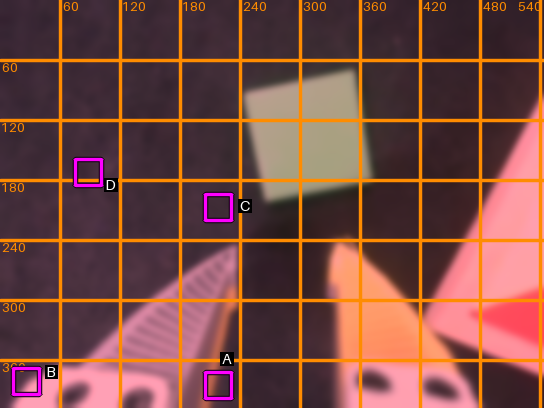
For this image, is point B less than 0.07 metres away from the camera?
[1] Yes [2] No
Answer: 2
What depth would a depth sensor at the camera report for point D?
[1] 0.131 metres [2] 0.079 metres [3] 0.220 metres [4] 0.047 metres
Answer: 1
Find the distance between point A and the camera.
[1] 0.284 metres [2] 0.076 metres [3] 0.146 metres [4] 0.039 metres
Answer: 3
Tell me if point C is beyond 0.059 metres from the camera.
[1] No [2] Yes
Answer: 2
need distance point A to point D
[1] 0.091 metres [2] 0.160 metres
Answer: 1
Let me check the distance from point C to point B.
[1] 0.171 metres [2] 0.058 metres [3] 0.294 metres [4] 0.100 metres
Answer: 4
